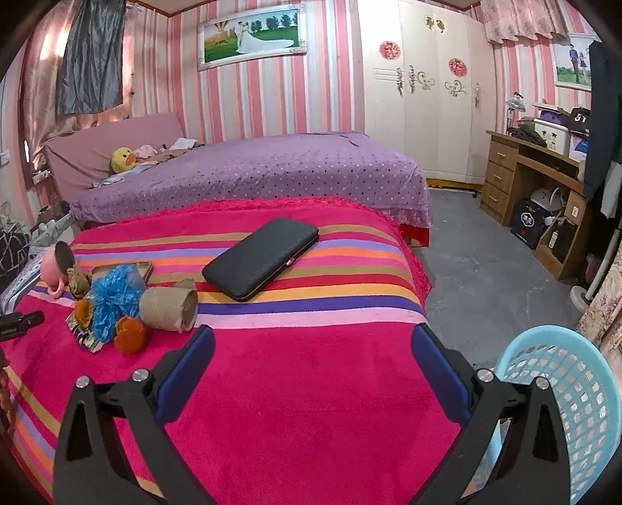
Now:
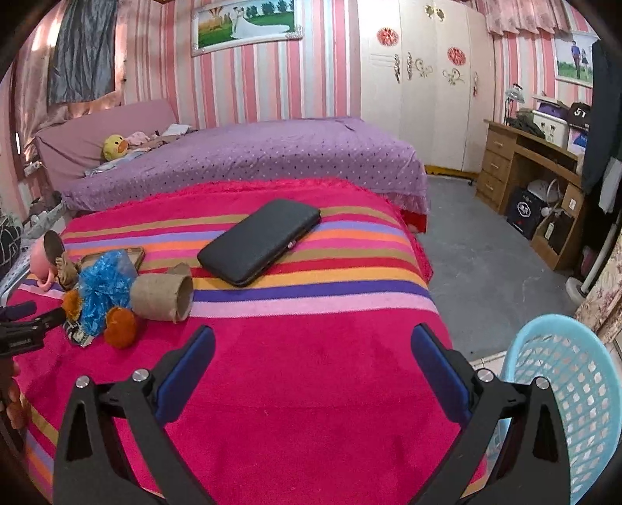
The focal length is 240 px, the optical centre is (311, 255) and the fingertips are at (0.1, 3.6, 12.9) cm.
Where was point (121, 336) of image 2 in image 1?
[130, 343]
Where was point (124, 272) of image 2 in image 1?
[133, 284]
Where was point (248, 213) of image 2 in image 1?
[251, 231]
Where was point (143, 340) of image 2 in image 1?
[150, 347]
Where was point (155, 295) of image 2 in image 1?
[162, 306]
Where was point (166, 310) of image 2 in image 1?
[172, 320]
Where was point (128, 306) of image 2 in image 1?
[138, 316]
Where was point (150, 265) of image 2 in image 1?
[158, 278]
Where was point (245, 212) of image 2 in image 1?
[248, 230]
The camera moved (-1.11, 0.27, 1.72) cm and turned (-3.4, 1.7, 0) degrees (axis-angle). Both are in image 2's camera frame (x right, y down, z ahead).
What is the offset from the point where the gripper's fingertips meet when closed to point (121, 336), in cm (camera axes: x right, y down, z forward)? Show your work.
Match in image 1: (130, 343)
Lens distortion: too large to triangulate
Depth by eye ≈ 15.1 cm
Right of the camera ≈ -16.6 cm
Down from the camera ≈ 7.1 cm
Offset = (right, down, depth) - fingertips = (-16.6, 7.1, 15.1) - (0.1, 3.6, 12.9) = (-16.7, 3.5, 2.2) cm
Would closing now pinch that exact spot? no
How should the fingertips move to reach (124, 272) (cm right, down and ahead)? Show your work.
Match in image 1: (133, 284)
Lens distortion: too large to triangulate
Depth by eye ≈ 18.7 cm
Right of the camera ≈ -18.9 cm
Down from the camera ≈ 1.7 cm
Offset = (right, down, depth) - fingertips = (-18.9, 1.7, 18.7) - (0.1, 3.6, 12.9) = (-19.0, -1.9, 5.8) cm
Would closing now pinch that exact spot? no
